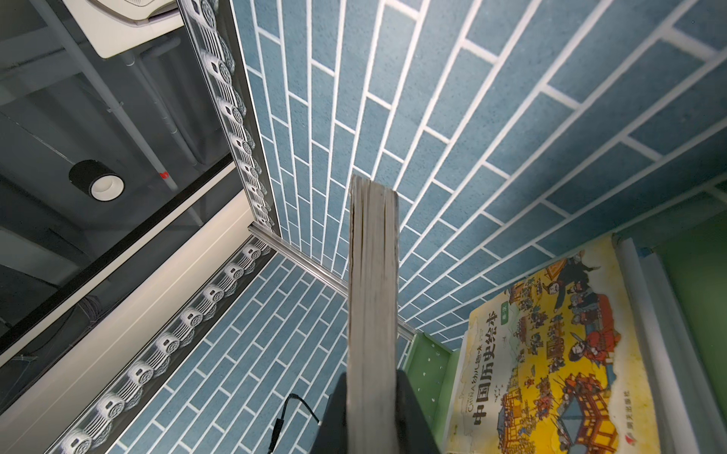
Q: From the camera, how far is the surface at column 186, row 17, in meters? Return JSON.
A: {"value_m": 0.386}
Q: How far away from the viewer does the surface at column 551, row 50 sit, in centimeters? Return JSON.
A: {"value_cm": 21.0}
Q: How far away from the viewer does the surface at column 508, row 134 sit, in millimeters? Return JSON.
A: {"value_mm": 271}
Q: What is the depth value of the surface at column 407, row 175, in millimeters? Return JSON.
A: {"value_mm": 380}
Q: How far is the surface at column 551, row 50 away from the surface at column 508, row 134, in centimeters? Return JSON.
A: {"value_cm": 7.5}
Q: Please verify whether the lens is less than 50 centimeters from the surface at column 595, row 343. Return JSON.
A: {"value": true}
